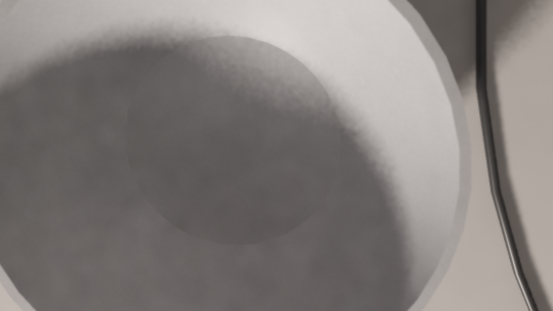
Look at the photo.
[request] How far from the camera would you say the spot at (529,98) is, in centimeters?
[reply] 16.9cm.
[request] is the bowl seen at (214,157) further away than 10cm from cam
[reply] Yes.
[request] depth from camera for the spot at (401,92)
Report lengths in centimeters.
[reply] 14.7cm.
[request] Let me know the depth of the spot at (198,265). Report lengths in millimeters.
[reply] 182mm.
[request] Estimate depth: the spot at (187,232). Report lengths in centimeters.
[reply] 18.5cm.
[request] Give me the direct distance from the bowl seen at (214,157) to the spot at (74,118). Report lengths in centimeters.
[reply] 4.4cm.
